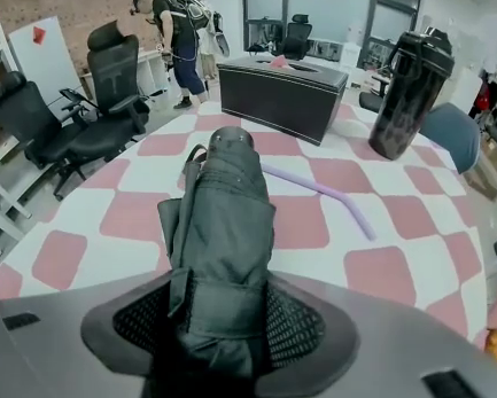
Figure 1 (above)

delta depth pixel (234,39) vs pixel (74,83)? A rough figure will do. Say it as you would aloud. one hundred eighty-two centimetres
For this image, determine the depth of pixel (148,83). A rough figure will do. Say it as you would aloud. two hundred fifteen centimetres
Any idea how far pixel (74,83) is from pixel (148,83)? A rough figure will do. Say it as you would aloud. one hundred sixteen centimetres
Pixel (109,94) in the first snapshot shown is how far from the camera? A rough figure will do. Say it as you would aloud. one hundred three centimetres
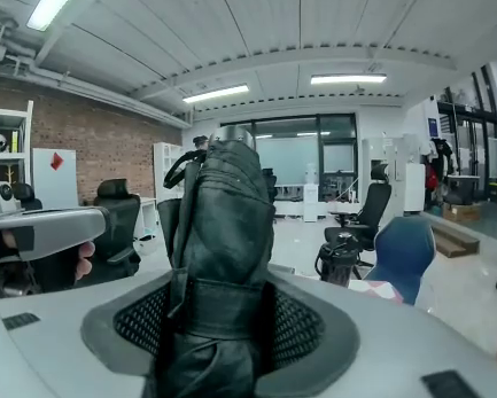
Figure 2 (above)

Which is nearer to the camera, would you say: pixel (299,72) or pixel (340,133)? pixel (299,72)
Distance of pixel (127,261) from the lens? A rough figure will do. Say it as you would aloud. one hundred three centimetres
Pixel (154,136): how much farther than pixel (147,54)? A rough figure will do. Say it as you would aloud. one hundred eighty-seven centimetres
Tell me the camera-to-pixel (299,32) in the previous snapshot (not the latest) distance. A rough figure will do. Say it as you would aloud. two hundred thirty-six centimetres
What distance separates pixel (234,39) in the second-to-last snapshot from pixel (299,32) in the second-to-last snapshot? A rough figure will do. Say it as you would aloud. one hundred seventy-three centimetres
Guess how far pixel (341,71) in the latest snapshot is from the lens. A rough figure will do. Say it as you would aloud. two hundred fifty-seven centimetres
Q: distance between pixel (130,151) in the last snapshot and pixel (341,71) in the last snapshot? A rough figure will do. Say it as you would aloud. four hundred thirty-seven centimetres
